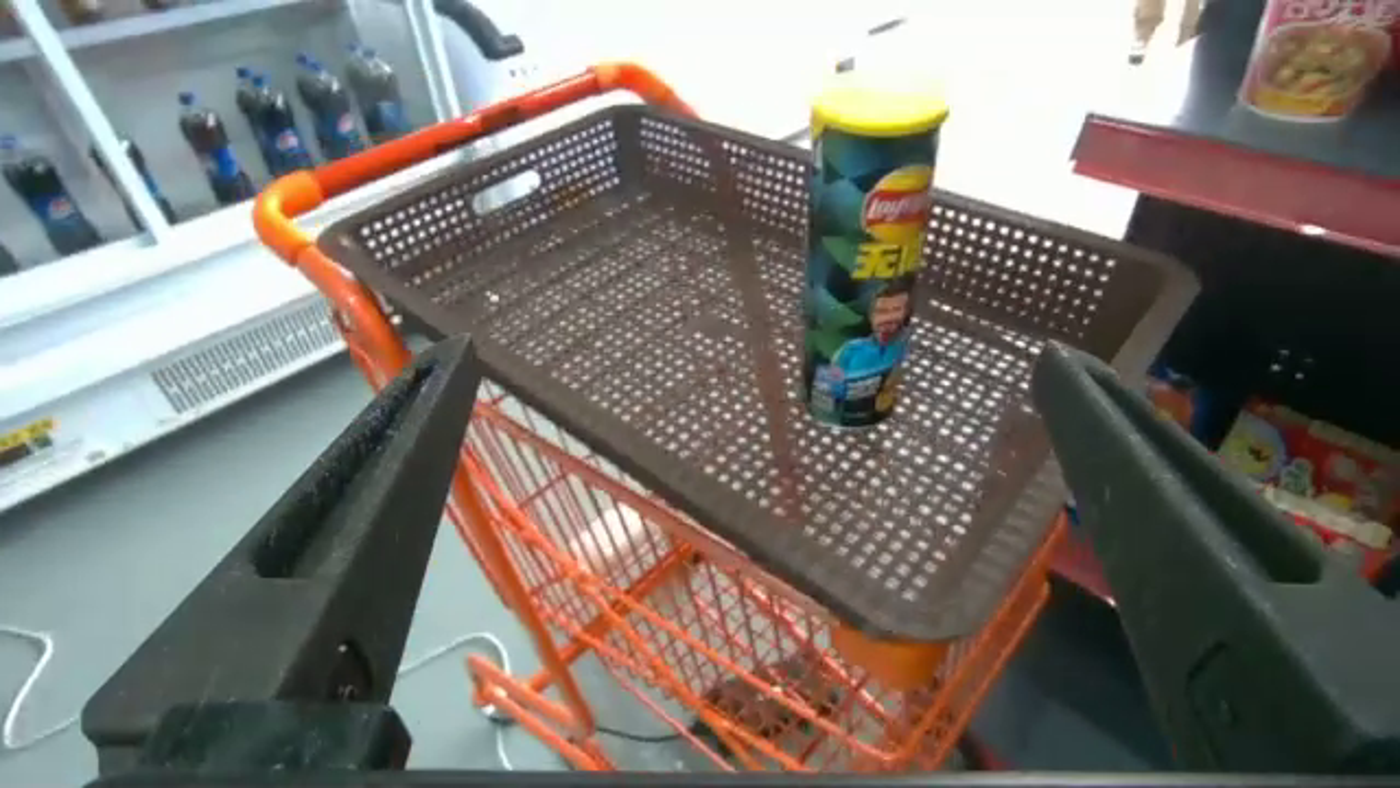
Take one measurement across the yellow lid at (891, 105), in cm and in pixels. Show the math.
Actual span ≈ 6.0 cm
Opposite edges: (815, 101), (948, 109)
Apparent span = √((948 − 815)² + (109 − 101)²) = 133 px
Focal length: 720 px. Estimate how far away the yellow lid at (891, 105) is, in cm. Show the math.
Distance = focal length × actual span ÷ apparent span = 720 × 6.0 ÷ 133 = 32.5 cm
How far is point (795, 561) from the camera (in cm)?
33.0
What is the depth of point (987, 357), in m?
0.502
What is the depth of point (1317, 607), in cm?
7.7
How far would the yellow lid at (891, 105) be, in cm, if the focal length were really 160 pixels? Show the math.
Distance = focal length × actual span ÷ apparent span = 160 × 6.0 ÷ 133 = 7.2 cm
